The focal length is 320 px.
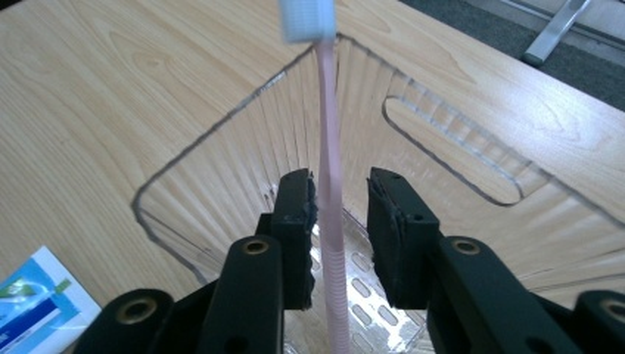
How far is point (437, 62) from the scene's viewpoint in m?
0.262

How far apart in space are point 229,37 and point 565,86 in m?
0.278

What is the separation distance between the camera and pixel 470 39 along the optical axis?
0.274 m

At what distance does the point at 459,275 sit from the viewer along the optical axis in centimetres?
6.2

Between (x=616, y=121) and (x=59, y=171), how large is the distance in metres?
0.400

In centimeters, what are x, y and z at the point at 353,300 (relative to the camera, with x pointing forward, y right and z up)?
(17.8, 2.3, -6.8)

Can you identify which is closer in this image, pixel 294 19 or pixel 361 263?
pixel 294 19

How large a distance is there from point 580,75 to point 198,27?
4.154ft

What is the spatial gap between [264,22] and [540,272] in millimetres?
283

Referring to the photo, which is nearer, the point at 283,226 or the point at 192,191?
the point at 283,226

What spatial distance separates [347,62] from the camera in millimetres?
264

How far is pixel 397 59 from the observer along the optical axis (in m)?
0.264

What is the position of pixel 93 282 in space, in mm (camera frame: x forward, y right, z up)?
(186, -128, -61)

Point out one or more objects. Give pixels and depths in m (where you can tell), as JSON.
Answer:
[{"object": "holder", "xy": [223, 183], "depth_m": 0.214}, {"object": "pink toothbrush", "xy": [329, 168]}]

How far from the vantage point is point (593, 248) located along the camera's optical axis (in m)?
0.191

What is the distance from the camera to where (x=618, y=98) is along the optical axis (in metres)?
1.005

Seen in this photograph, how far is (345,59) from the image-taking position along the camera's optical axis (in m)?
0.265
